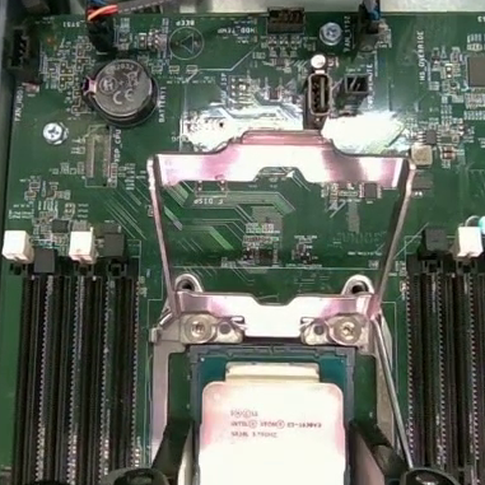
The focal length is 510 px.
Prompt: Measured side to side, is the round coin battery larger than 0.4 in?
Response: Yes.

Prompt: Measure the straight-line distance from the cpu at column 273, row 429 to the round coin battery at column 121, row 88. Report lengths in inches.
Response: 4.7

